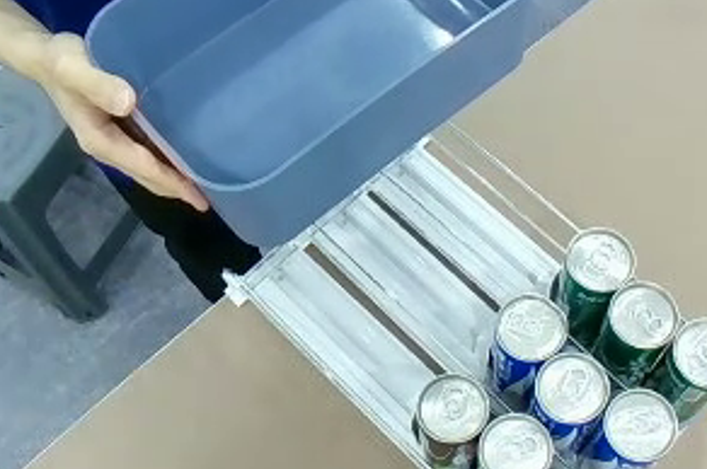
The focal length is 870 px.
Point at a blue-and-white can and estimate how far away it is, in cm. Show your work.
Position in the image: (637, 431)
Edges: (603, 418), (651, 466)
Size in the image = √((651 − 603)² + (466 − 418)²) = 68 px
Physical size ≈ 4.7 cm
Distance from the camera = focal length × physical size ÷ size in the image = 870 × 4.7 ÷ 68 = 60.1 cm
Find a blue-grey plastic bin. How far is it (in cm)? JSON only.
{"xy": [342, 20], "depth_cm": 65.1}
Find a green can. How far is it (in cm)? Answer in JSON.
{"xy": [601, 257], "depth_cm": 54.4}
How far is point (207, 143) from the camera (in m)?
0.614
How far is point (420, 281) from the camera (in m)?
0.776
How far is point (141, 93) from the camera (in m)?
0.610
